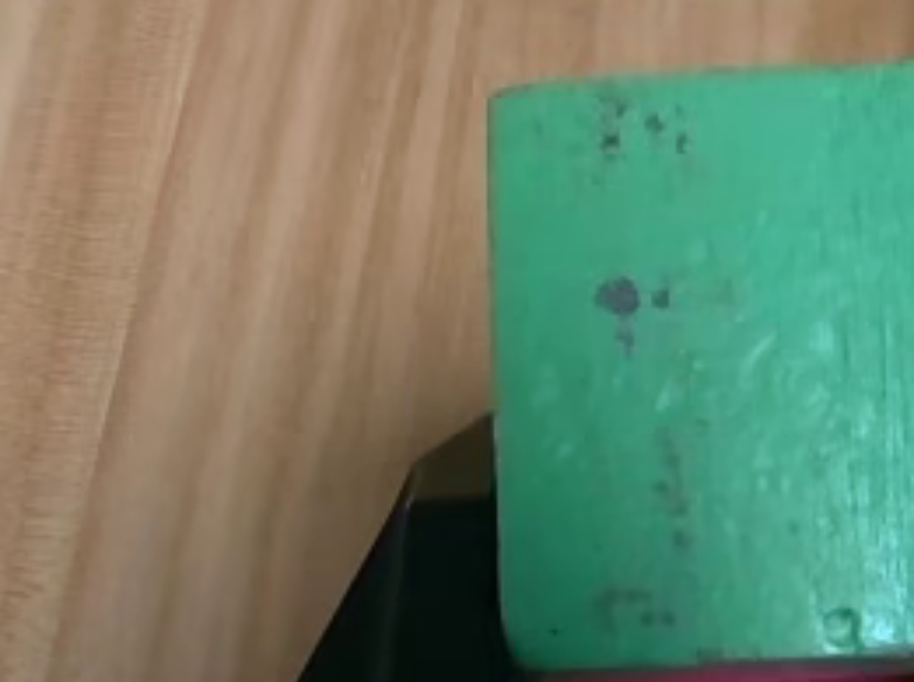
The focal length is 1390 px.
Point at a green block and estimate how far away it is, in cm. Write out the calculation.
Pixel: (814, 421)
Edge pixels: (794, 71), (829, 658)
Span in the image = sqrt((829 - 794)^2 + (658 - 71)^2) = 588 px
Physical span ≈ 3.8 cm
Depth = focal length * physical span / span in the image = 1390 * 3.8 / 588 = 9.0 cm
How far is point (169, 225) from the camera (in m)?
0.188
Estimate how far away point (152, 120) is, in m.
0.195
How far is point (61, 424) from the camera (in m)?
0.176
